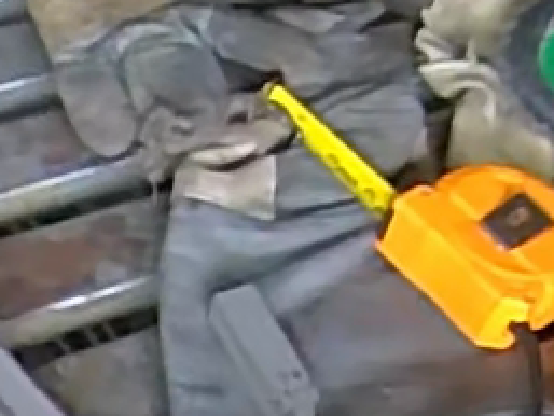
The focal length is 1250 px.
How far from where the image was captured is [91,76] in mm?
635

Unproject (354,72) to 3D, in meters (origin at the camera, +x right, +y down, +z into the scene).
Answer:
(0.037, -0.066, 0.616)

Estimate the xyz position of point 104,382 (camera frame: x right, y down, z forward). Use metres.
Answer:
(-0.074, 0.075, 0.528)

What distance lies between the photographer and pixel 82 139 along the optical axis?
62.2 cm

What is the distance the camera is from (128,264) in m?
0.571

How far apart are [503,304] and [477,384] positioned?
0.036 metres

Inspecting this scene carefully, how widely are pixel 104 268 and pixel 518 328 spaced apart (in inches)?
7.33

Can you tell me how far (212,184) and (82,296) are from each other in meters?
0.081

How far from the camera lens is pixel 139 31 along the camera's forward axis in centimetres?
63.0

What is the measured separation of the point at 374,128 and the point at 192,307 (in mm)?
130

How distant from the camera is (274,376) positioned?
20.17 inches

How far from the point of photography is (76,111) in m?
0.633

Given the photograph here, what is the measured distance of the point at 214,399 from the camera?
1.721ft

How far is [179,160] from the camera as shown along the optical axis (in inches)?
23.46

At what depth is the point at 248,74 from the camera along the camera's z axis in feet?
2.039

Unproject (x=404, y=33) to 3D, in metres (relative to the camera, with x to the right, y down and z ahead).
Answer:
(0.072, -0.100, 0.729)
